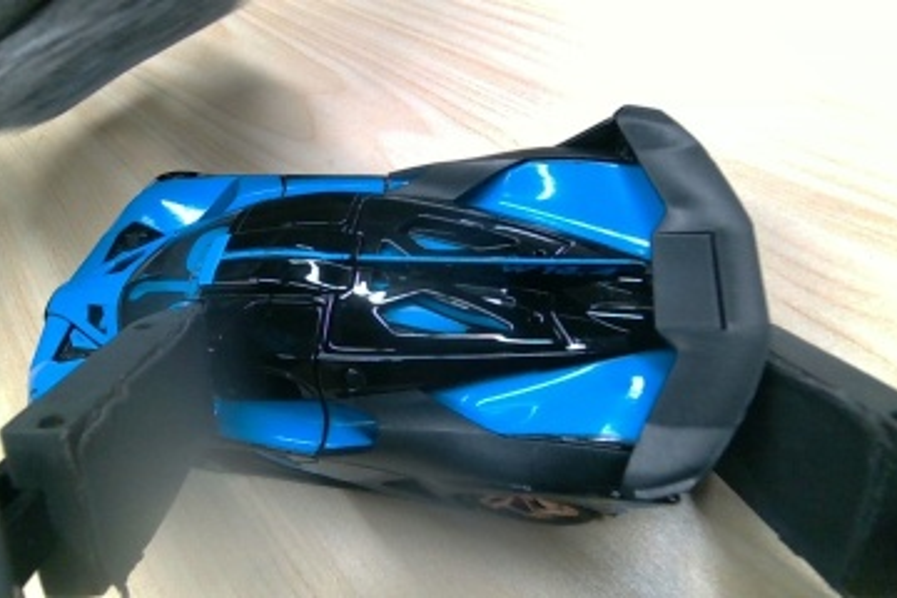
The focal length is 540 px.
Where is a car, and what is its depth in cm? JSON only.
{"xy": [487, 317], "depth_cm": 7.6}
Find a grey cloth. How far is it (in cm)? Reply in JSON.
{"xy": [1, 61], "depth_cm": 13.3}
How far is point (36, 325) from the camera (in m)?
0.159
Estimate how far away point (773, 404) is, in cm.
6.9
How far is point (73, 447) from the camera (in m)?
0.059
